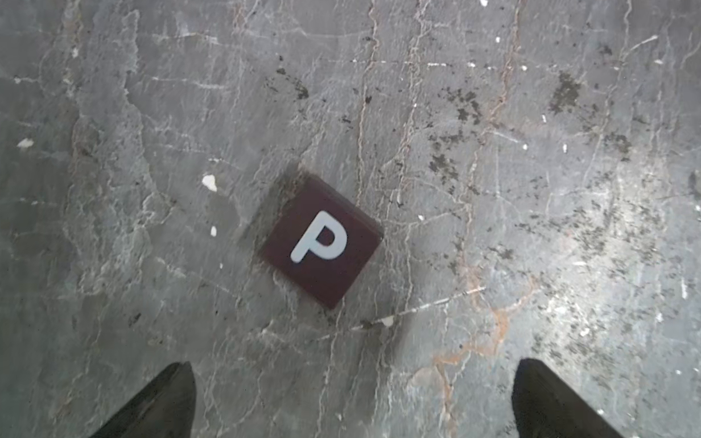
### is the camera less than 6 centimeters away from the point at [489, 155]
no

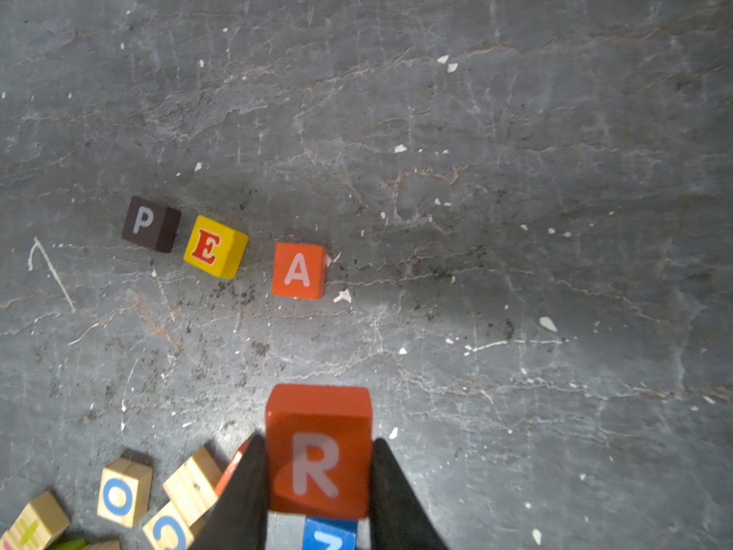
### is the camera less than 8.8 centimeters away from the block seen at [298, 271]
no

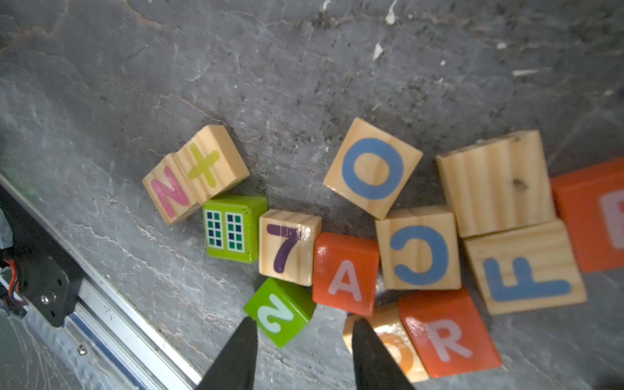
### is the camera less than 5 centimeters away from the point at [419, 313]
no

